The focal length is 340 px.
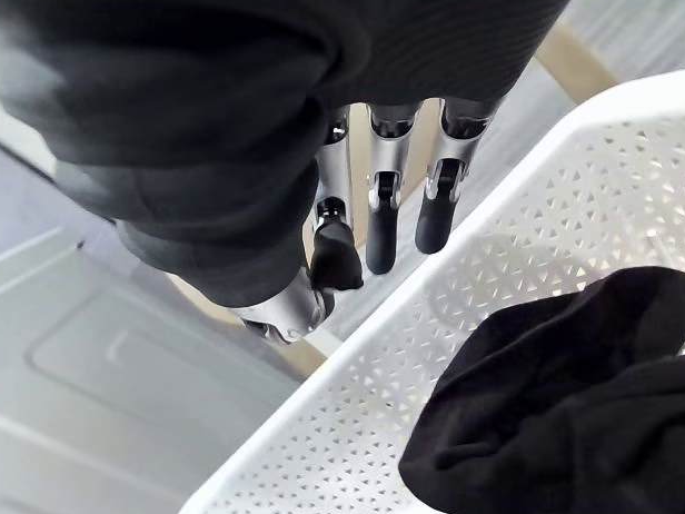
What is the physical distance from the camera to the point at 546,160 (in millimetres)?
170

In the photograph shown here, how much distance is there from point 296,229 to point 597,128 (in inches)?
6.73

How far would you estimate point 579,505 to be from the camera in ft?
0.349

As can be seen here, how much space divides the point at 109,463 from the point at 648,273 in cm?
35.2

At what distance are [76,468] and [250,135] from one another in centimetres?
30.0

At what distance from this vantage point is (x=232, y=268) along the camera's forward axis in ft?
0.201

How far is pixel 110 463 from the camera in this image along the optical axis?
0.793ft

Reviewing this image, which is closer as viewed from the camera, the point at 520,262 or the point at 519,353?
the point at 519,353

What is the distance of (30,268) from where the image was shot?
12.07 inches

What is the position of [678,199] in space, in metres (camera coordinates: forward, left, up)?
(0.159, -0.156, 0.026)

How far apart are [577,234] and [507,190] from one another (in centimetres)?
4.3

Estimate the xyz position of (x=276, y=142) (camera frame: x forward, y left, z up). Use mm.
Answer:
(50, 10, 17)

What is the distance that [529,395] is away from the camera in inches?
5.54

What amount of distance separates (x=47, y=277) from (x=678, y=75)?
462mm

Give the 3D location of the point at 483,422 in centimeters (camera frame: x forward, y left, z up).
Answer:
(13.9, -5.9, -6.9)

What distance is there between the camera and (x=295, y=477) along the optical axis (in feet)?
0.655

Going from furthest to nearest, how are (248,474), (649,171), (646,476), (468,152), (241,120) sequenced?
(248,474) > (649,171) > (468,152) > (646,476) > (241,120)

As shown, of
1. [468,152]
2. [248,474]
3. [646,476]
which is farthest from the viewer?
[248,474]

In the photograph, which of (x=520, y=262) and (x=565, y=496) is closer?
(x=565, y=496)

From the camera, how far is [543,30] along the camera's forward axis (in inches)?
2.47

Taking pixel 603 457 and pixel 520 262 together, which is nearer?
pixel 603 457

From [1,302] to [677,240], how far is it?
462 mm

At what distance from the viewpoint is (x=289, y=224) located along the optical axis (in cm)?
6.3
